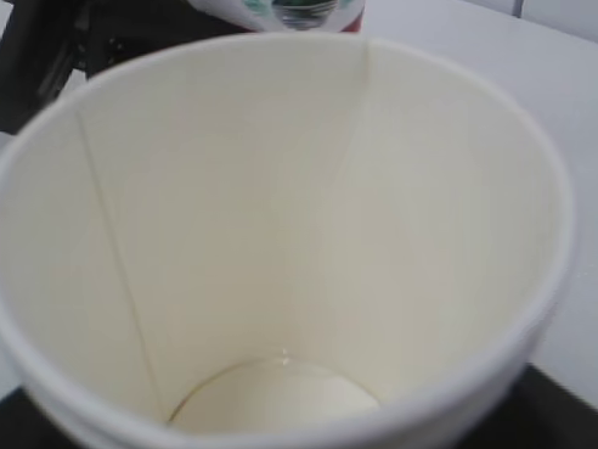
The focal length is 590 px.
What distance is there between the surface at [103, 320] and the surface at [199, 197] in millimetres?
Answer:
28 millimetres.
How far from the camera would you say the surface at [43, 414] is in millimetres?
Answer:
79 millimetres.
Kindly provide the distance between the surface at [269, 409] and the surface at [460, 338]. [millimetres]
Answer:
58 millimetres.
